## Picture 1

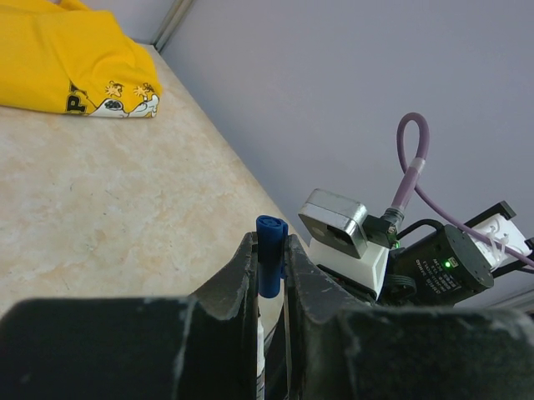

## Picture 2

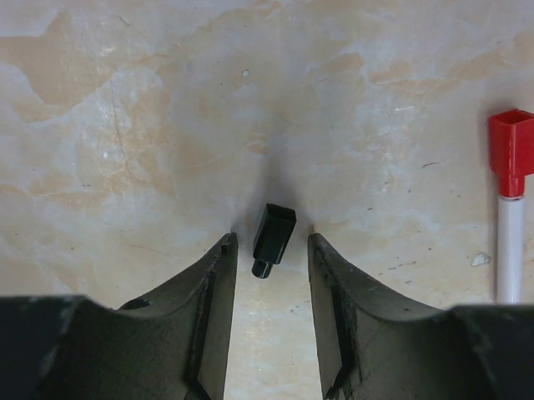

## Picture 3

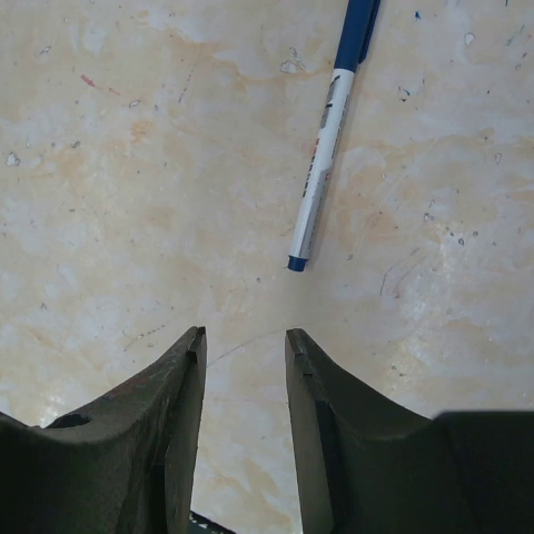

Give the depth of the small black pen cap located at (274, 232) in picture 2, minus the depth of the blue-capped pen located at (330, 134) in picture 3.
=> -0.068 m
